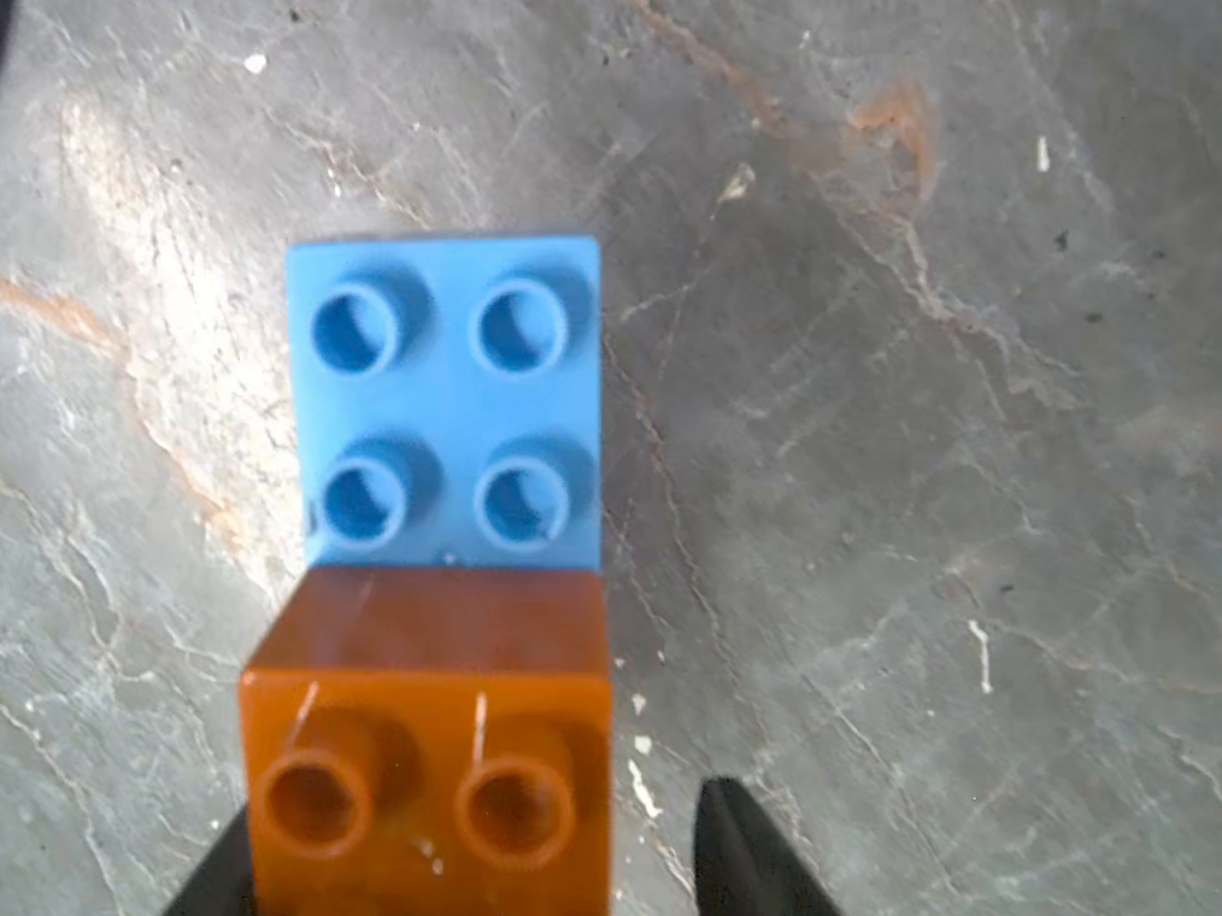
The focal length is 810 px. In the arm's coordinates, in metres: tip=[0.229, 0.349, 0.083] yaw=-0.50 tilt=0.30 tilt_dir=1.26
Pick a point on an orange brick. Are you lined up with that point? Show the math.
Orange brick: at (426, 764)
Where the gripper would land: (502, 823)
Offset right in the image ≈ -0.005 m
Offset up in the image ≈ 0.024 m
Image right, in the arm's axes = (cos(yaw), sin(yaw)) = (cos(-0.50), sin(-0.50)) = (0.878, -0.479)
Image up, in the arm's axes = (-sin(yaw), cos(yaw)) = (0.479, 0.878)
Move = offset right × image right + offset up × image up = -0.005 × (0.878, -0.479) + 0.024 × (0.479, 0.878) = (0.007, 0.023) m
New position = tip + move = (0.229, 0.349) + (0.007, 0.023) = (0.236, 0.372) m
Length of the move = √(0.007² + 0.023²) = 0.024 m
Lined up (within 0.02 m)? 0.024 ≥ 0.02, so no
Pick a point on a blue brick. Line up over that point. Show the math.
Blue brick: at (444, 404)
Where the gripper would land: (502, 823)
Offset right in the image ≈ -0.006 m
Offset up in the image ≈ 0.048 m
Image right, in the arm's axes = (cos(yaw), sin(yaw)) = (cos(-0.50), sin(-0.50)) = (0.878, -0.479)
Image up, in the arm's axes = (-sin(yaw), cos(yaw)) = (0.479, 0.878)
Move = offset right × image right + offset up × image up = -0.006 × (0.878, -0.479) + 0.048 × (0.479, 0.878) = (0.018, 0.045) m
New position = tip + move = (0.229, 0.349) + (0.018, 0.045) = (0.247, 0.394) m
Length of the move = √(0.018² + 0.045²) = 0.048 m
Lined up before the move (within 0.02 m)? 0.048 ≥ 0.02, so no
